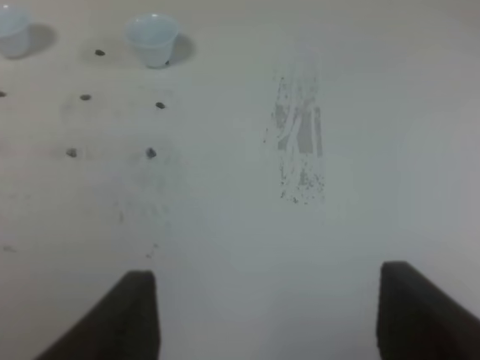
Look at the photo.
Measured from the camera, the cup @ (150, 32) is 21.6 inches away.
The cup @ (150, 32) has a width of 2.1 inches.
